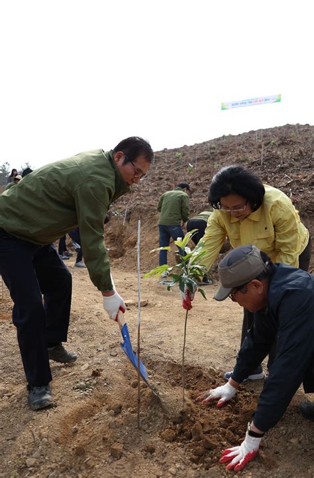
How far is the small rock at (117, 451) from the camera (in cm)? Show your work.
Edge pixels: (116, 443), (116, 460)
Actual size ≈ 9.7 cm
Apparent size = 460 - 443 = 17 px
Focal length ≈ 370 px
Distance = focal length · actual size / apparent size = 370 · 9.7 / 17 = 211.1 cm
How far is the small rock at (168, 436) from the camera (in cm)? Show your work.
Edge pixels: (160, 435), (176, 435)
Actual size ≈ 9.3 cm
Apparent size = 176 - 160 = 16 px
Distance = focal length · actual size / apparent size = 370 · 9.3 / 16 = 215.1 cm
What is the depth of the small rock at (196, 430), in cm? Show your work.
Edge pixels: (196, 421), (198, 440)
Actual size ≈ 11.6 cm
Apparent size = √((198 - 196)² + (440 - 421)²) = 19 px
Distance = focal length · actual size / apparent size = 370 · 11.6 / 19 = 225.9 cm
